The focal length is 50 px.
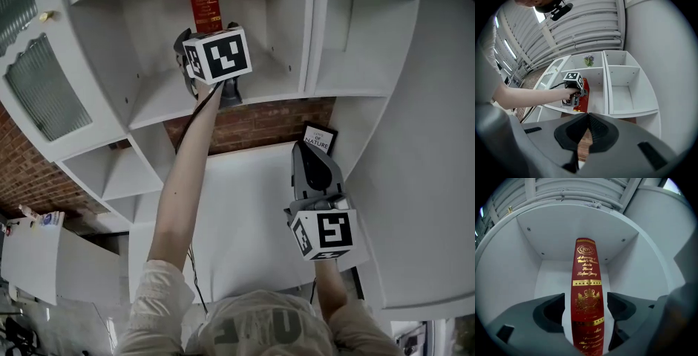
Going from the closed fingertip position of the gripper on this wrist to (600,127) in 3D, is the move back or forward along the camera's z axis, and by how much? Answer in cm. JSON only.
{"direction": "back", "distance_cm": 3.9}

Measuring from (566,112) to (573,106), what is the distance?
5.5 cm

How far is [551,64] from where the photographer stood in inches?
23.62

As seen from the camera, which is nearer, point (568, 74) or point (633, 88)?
point (568, 74)

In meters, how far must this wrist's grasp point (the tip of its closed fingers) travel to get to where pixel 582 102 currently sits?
0.251

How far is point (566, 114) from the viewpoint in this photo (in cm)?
52.1

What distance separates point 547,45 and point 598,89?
2178 millimetres

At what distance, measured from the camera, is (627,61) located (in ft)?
1.508

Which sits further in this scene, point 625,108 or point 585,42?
point 585,42

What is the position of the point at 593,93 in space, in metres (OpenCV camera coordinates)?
(0.056, 0.058, 0.531)

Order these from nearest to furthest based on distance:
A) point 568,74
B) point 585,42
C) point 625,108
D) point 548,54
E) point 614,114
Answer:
point 614,114
point 568,74
point 625,108
point 585,42
point 548,54

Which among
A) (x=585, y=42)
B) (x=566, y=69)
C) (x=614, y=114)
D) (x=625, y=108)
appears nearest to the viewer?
(x=614, y=114)

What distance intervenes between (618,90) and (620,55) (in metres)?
0.406

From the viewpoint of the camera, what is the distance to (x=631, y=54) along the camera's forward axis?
2.388 feet

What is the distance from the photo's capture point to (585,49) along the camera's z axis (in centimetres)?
106.2

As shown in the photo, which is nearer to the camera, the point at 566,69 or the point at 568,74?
the point at 568,74

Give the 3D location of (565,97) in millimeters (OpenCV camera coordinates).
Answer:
(-99, 41, 223)

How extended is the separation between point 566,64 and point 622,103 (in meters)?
0.687

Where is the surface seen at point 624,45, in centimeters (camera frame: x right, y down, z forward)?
(88.8, -103.3, 88.5)

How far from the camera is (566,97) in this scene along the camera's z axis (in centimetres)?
22.7

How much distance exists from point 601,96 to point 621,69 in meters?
0.291

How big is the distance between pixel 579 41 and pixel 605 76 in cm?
120.1

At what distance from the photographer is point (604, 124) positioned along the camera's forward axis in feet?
0.205

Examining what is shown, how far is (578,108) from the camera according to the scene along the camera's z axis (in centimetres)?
31.0

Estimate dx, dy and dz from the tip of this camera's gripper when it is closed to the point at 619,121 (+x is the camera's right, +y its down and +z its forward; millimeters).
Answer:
(57, -2, -41)

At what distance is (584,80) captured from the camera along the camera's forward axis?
0.425 m

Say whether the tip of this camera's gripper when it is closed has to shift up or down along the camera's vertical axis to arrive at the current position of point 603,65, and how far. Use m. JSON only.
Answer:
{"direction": "up", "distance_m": 0.227}
